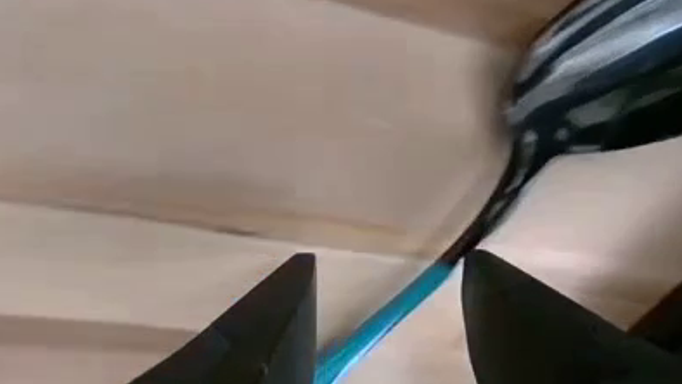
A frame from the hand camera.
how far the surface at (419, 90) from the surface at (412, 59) 0.6 centimetres
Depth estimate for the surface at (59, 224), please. 10.3 centimetres
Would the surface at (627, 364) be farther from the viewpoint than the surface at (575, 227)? no
